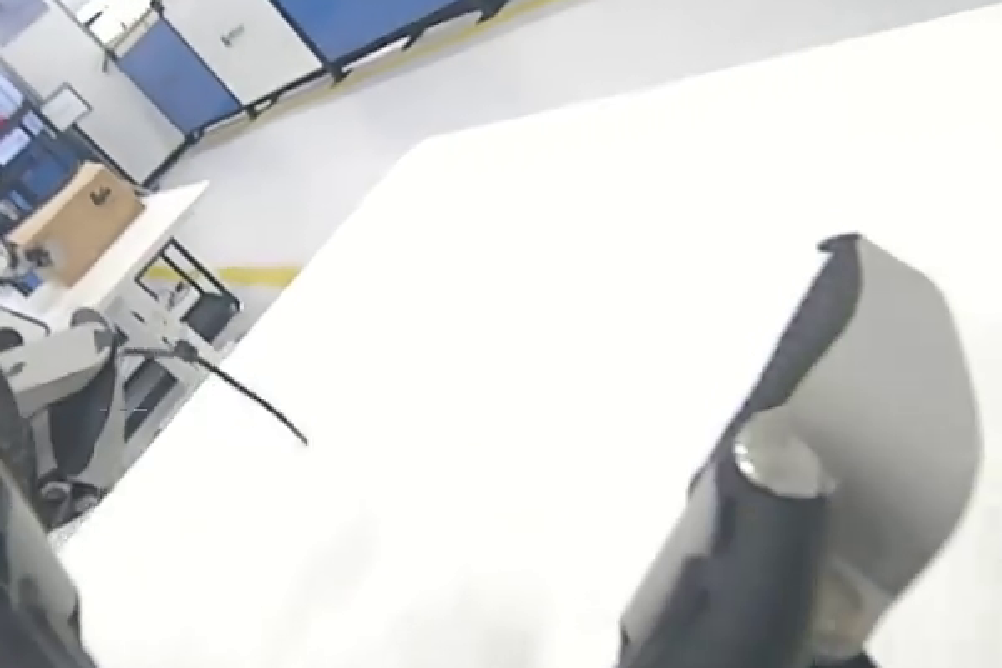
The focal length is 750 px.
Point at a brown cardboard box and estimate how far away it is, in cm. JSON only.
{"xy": [97, 202], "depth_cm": 212.2}
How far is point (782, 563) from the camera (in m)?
0.069
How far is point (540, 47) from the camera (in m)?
2.645
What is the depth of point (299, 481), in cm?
51.6
